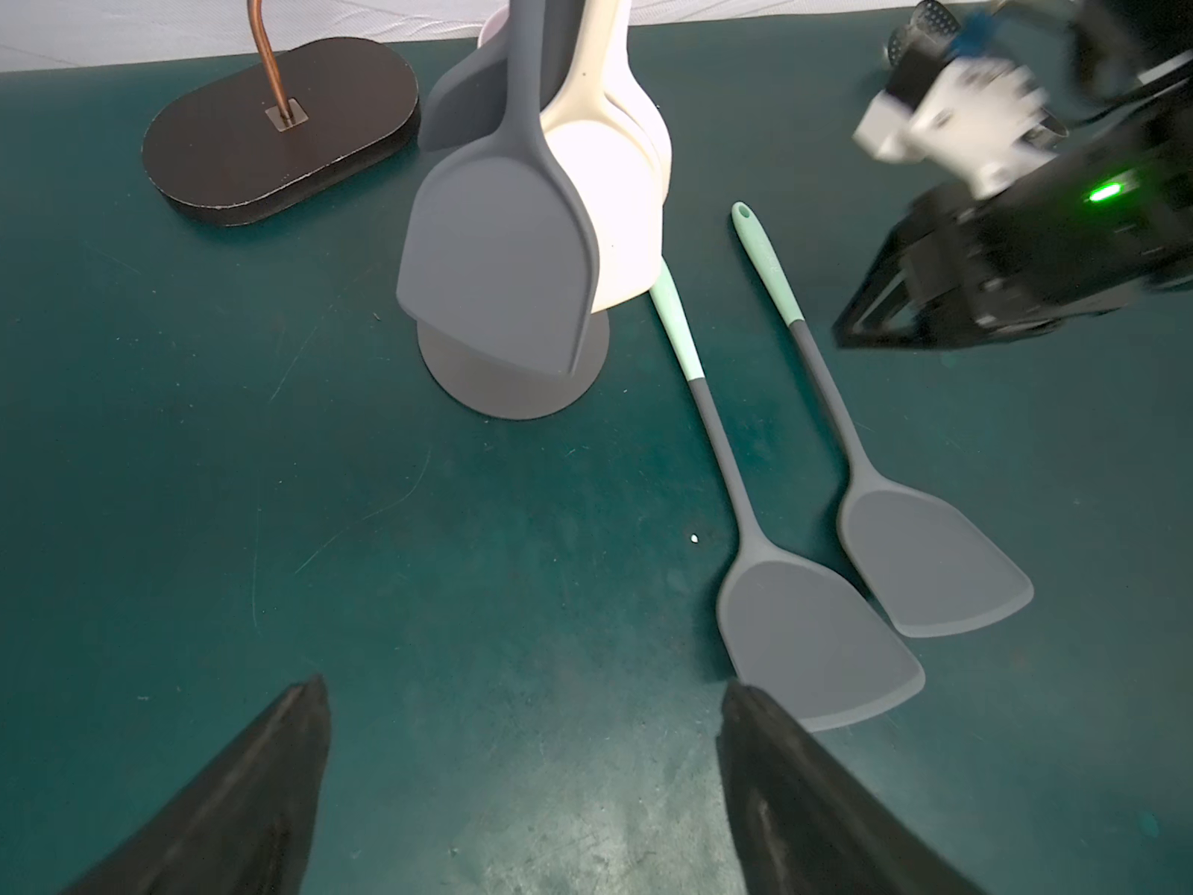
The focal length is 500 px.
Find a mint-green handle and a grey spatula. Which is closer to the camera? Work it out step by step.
Mint-green handle: pixel (748, 225), depth ≈ 40.1 cm
Grey spatula: pixel (942, 579), depth ≈ 29.4 cm
Depths: 29.4 < 40.1
Closer: grey spatula
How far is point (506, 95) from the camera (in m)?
0.183
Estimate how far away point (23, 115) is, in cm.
40.0
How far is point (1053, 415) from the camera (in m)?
0.367
